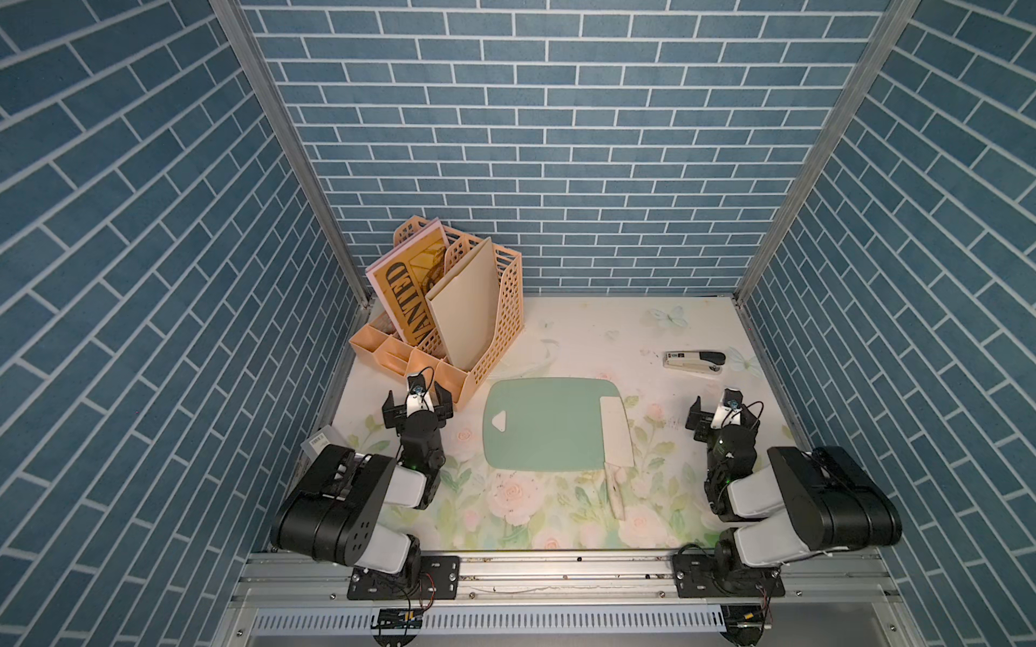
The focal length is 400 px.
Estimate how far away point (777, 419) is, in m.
0.978
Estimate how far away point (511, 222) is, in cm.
106.8
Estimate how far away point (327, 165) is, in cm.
94.7
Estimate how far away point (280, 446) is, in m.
0.873
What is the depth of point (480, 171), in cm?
95.8
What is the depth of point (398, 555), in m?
0.625
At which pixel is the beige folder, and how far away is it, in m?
(464, 305), 0.957 m
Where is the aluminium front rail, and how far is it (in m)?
(497, 581), 0.772 m
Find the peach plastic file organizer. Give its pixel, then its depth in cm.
(414, 224), 104.8 cm
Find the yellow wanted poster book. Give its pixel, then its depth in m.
(402, 276), 0.923 m
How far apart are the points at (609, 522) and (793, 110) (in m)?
0.964
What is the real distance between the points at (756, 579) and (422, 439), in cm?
62.6
